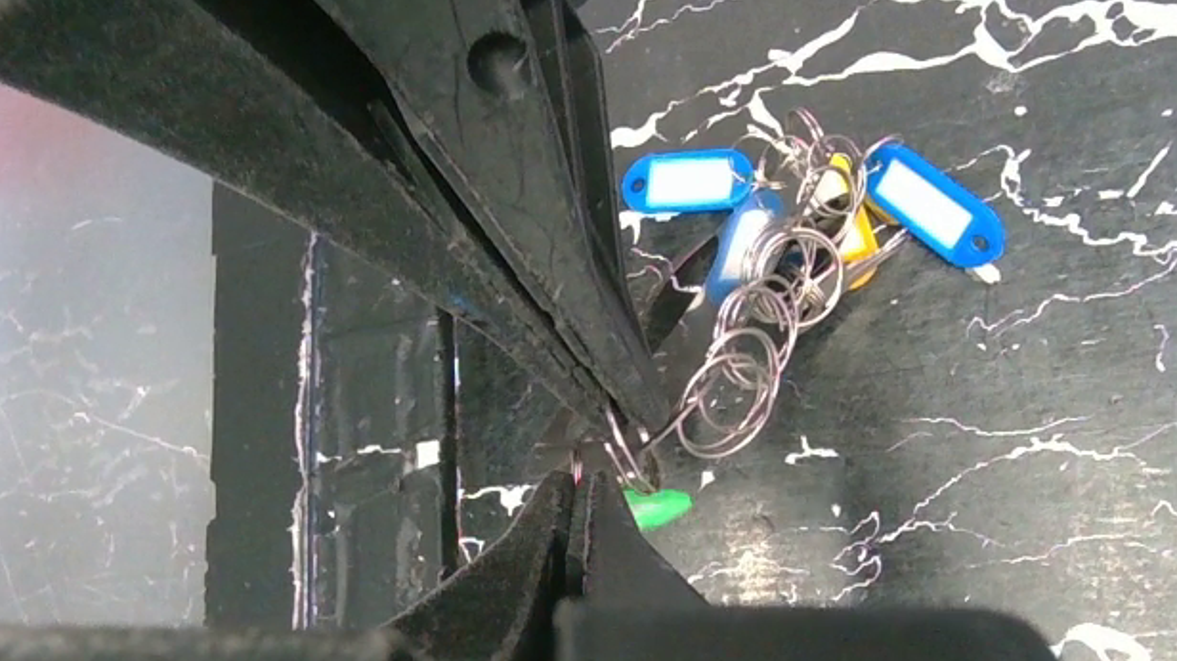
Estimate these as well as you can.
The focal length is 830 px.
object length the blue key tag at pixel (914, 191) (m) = 0.05
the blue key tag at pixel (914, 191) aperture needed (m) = 0.02
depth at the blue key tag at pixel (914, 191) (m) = 0.25
